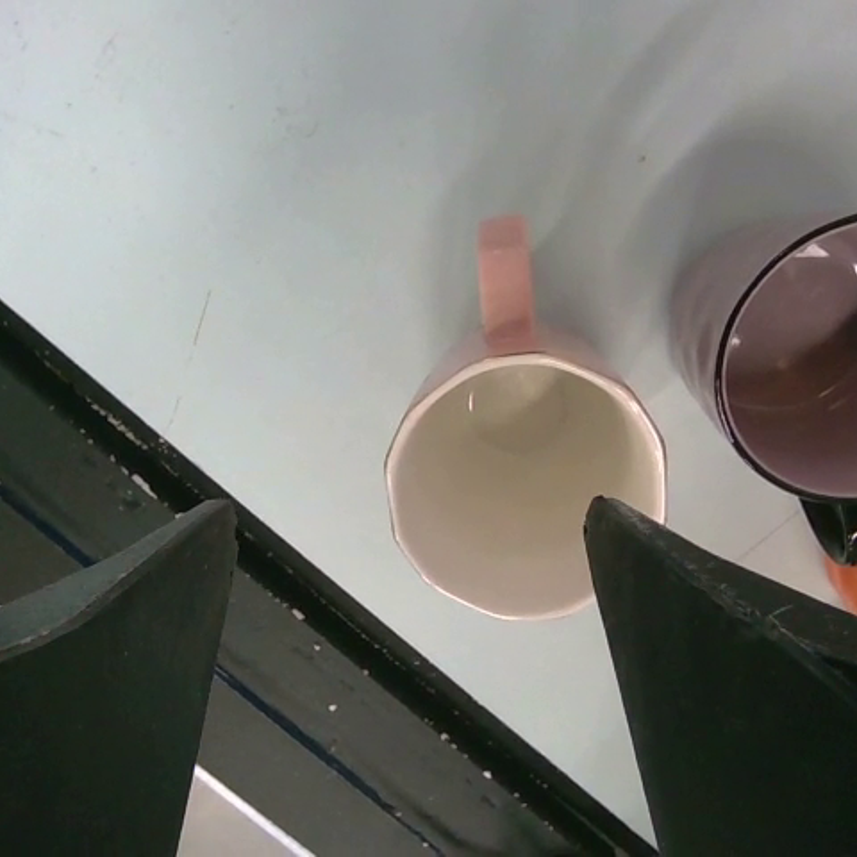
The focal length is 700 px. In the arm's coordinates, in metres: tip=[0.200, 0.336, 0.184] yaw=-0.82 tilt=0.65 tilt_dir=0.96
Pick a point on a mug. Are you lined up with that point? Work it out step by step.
Mug: pixel (520, 429)
Spot straight below the gripper: (471, 376)
Error right in the picture ~ 0.022 m
Error up in the picture ~ -0.023 m
Picture right, in the arm's axes = (cos(yaw), sin(yaw)) = (cos(-0.82), sin(-0.82)) = (0.682, -0.731)
Picture up, in the arm's axes = (-sin(yaw), cos(yaw)) = (0.731, 0.682)
Move = error right * picture right + error up * picture up = 0.022 * (0.682, -0.731) + (-0.023) * (0.731, 0.682) = (-0.002, -0.032) m
New position = tip + move = (0.200, 0.336) + (-0.002, -0.032) = (0.198, 0.304) m
Distance to move = sqrt((-0.002)**2 + (-0.032)**2) = 0.032 m
Lined up (within 0.02 m)? 0.032 >= 0.02, so no
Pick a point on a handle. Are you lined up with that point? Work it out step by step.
Handle: pixel (854, 531)
Spot straight below the gripper: (471, 376)
Error right in the picture ~ 0.134 m
Error up in the picture ~ -0.036 m
Picture right, in the arm's axes = (cos(yaw), sin(yaw)) = (cos(-0.82), sin(-0.82)) = (0.682, -0.731)
Picture up, in the arm's axes = (-sin(yaw), cos(yaw)) = (0.731, 0.682)
Move = error right * picture right + error up * picture up = 0.134 * (0.682, -0.731) + (-0.036) * (0.731, 0.682) = (0.065, -0.123) m
New position = tip + move = (0.200, 0.336) + (0.065, -0.123) = (0.265, 0.213) m
Distance to move = sqrt(0.065**2 + (-0.123)**2) = 0.139 m
Lined up (within 0.02 m)? 0.139 >= 0.02, so no
